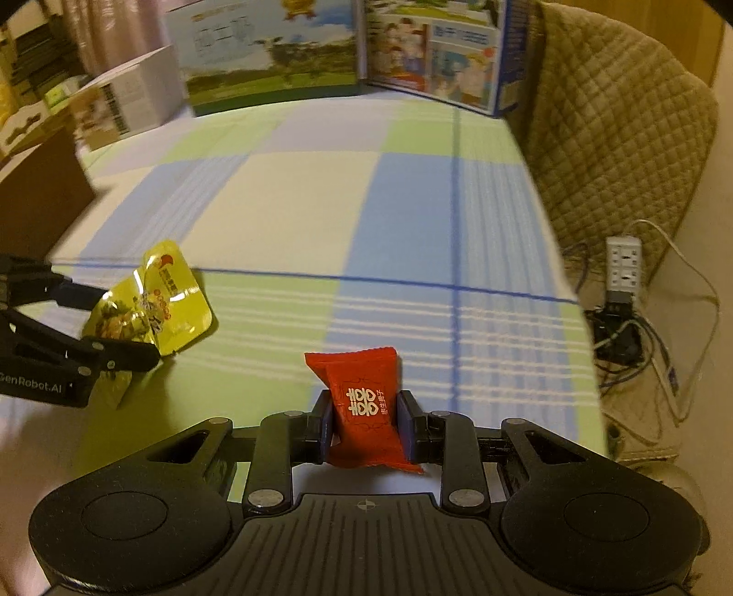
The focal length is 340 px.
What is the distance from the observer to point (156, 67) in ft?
1.243

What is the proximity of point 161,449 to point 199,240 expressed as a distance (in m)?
0.228

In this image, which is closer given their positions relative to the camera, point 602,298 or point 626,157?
point 626,157

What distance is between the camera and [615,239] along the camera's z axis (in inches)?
20.76

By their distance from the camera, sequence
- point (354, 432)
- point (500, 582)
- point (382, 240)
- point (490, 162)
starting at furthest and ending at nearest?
point (490, 162)
point (382, 240)
point (354, 432)
point (500, 582)

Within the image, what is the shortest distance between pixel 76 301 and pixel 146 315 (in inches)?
2.59

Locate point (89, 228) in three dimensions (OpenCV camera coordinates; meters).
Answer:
(-0.322, -0.102, 0.289)

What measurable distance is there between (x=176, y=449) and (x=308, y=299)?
150 mm

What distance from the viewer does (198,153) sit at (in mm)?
354

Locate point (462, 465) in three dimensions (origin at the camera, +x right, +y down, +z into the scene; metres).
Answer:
(0.021, 0.033, 0.068)

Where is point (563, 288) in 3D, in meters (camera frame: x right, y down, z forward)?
(0.138, -0.020, 0.213)

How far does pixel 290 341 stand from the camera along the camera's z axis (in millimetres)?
197

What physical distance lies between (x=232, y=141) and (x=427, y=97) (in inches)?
10.81

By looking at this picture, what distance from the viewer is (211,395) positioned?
178 mm

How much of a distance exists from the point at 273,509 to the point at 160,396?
0.164 metres

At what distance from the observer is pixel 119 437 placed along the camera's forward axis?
0.159 metres

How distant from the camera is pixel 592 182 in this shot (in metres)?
0.482

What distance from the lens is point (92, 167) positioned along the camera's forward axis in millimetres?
396

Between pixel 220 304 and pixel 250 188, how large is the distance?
0.138 meters

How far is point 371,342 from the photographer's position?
195 millimetres

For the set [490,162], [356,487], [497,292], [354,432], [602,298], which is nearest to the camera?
[354,432]

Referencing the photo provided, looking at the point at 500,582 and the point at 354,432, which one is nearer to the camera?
the point at 500,582

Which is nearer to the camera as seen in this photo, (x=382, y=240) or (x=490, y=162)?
(x=382, y=240)
